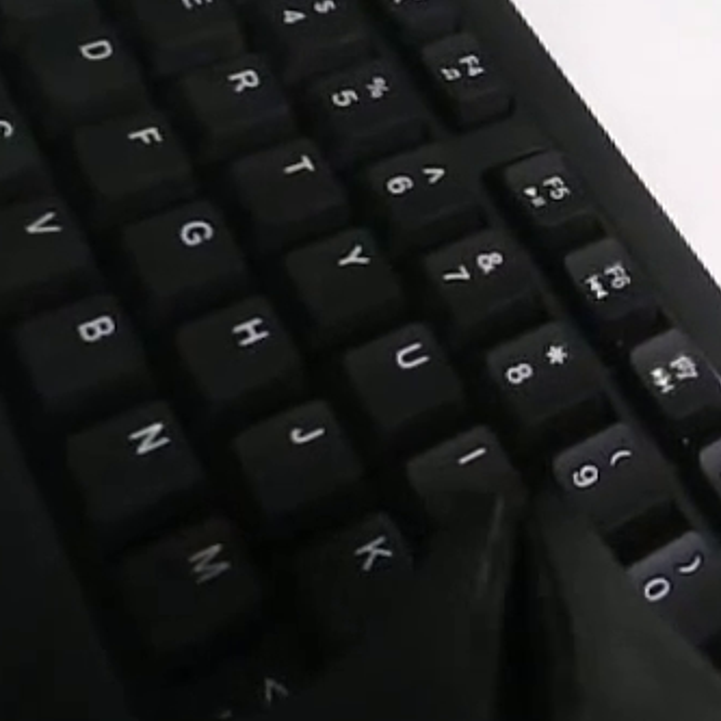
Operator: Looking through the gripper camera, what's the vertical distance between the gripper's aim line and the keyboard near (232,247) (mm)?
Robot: Up by 29mm
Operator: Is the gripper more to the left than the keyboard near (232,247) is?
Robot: No
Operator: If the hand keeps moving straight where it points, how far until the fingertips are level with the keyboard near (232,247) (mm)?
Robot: 54mm
